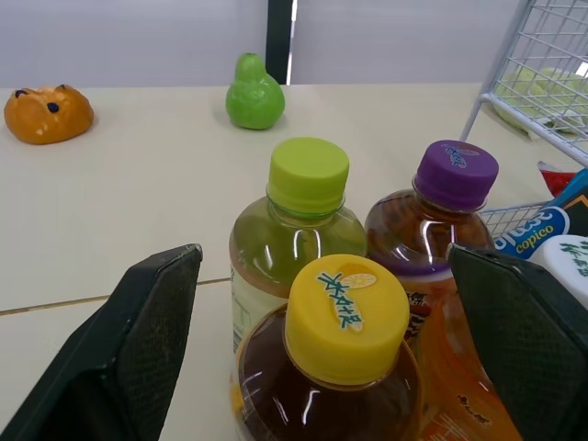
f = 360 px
* **the yellow-capped tea bottle @ (344, 317) camera distance (centimetres):** 8.2
* **pixel (438, 289) compared to pixel (316, 277), nearer:** pixel (316, 277)
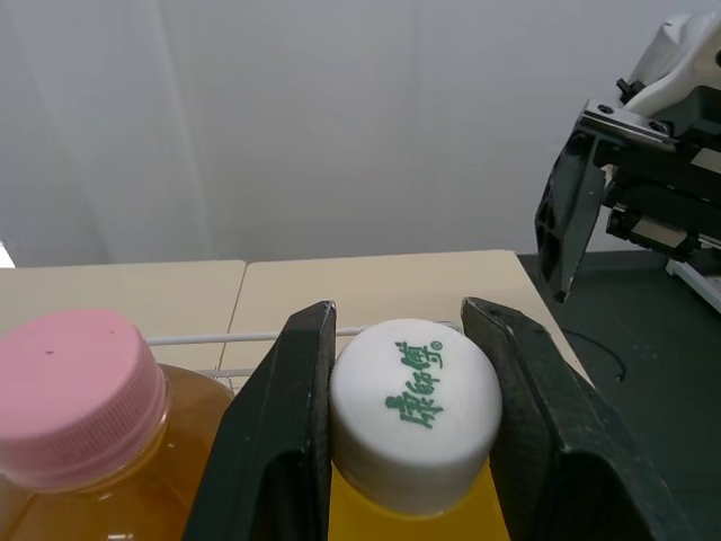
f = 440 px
* **the pink cap @ (74, 383) camera distance (centimetres):** 7.6
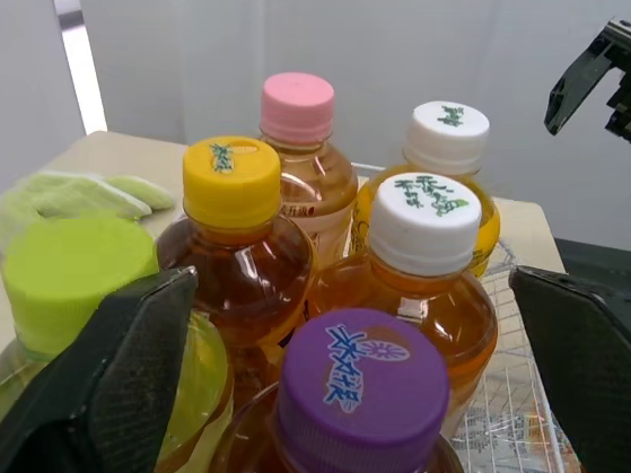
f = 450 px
* **the green-capped bottle @ (68, 277) camera distance (centimetres):** 9.1
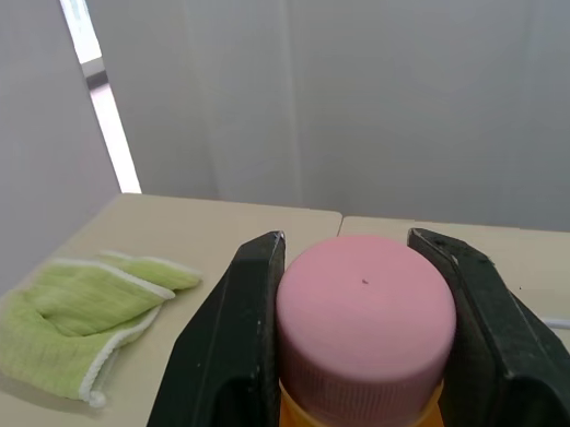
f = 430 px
* **pixel (138, 341) camera distance (centimetres):** 47.0
